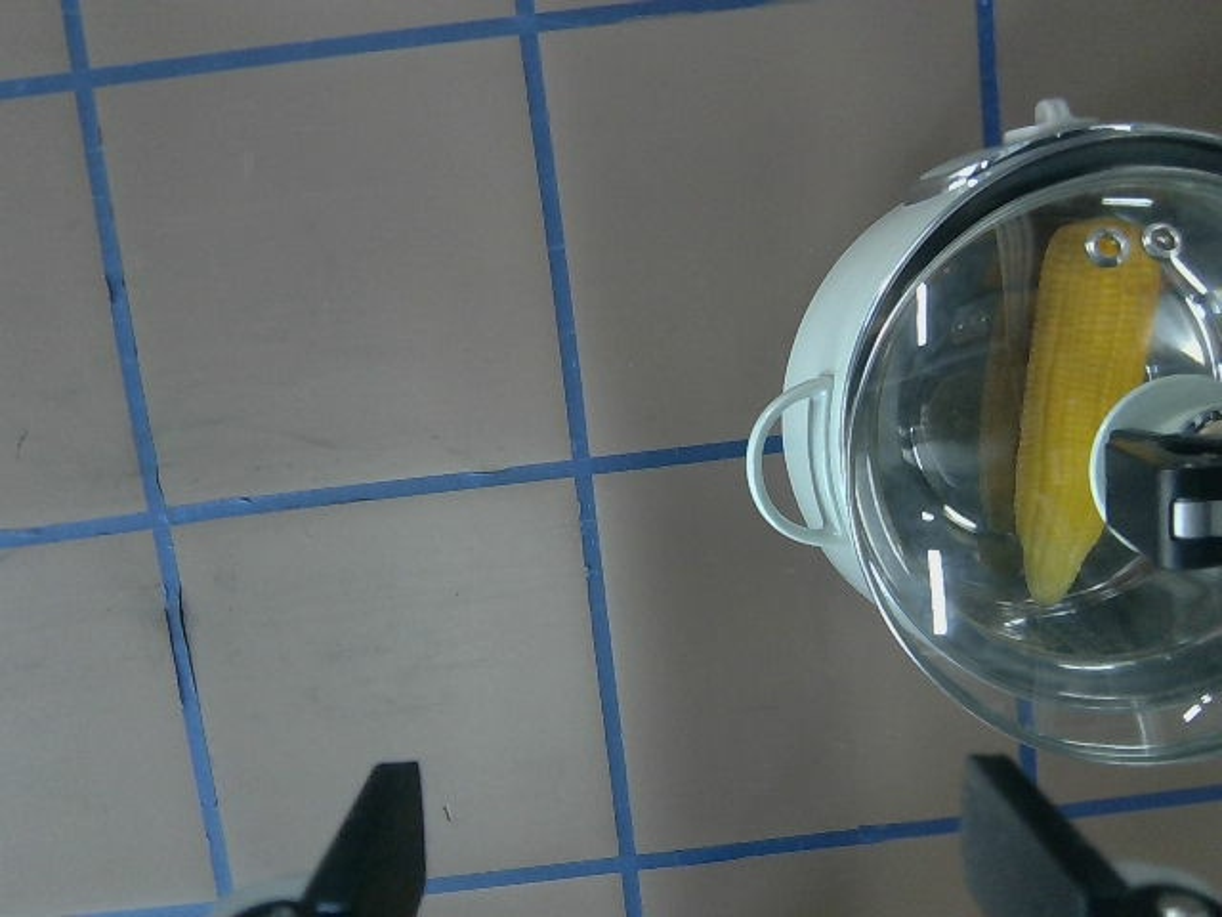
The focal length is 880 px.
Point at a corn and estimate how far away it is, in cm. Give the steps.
Position in the image: (1072, 421)
Opposite edges: (1047, 602), (1110, 221)
Size in pixels = √((1110 − 1047)² + (602 − 221)²) = 386 px
Physical size ≈ 18.0 cm
Depth = focal length × physical size ÷ size in pixels = 880 × 18.0 ÷ 386 = 41.0 cm
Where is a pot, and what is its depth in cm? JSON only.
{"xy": [814, 411], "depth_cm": 38.4}
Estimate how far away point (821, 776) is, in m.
0.518
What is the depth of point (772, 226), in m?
0.481
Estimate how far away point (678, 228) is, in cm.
48.0
